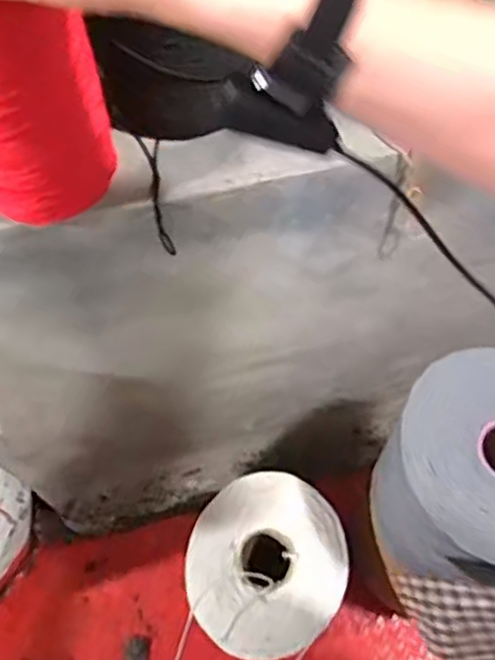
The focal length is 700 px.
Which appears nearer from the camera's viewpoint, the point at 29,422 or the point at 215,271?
the point at 215,271

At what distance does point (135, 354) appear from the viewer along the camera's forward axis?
0.886 metres

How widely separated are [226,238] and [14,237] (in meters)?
0.193

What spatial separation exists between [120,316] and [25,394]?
0.660 feet

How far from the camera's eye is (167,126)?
0.616m

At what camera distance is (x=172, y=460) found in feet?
4.089

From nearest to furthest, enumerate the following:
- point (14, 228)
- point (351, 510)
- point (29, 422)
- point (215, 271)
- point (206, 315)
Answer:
point (14, 228) < point (215, 271) < point (206, 315) < point (29, 422) < point (351, 510)

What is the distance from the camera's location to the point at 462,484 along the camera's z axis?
31.07 inches

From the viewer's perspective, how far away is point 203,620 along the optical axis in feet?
3.419

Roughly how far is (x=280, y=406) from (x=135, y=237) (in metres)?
0.566

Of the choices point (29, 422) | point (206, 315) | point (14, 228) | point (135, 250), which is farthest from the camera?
point (29, 422)

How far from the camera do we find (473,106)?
31.2 centimetres

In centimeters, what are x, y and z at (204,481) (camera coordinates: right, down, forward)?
(-7.5, 26.1, 135.0)

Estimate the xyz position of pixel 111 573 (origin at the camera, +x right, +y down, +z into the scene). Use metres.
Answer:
(-0.235, 0.409, 1.349)

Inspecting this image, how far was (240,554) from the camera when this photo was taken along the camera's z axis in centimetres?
105.6

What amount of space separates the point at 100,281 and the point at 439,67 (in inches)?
19.24

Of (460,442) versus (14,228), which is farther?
(460,442)

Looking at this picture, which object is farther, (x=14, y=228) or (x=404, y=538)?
(x=404, y=538)

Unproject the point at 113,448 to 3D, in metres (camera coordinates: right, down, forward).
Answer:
(-0.202, 0.170, 1.138)

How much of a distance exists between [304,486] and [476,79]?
86.2 centimetres

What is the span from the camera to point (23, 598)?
133.1cm

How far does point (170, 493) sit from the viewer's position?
1.355 metres

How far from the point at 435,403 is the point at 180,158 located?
1.329 ft
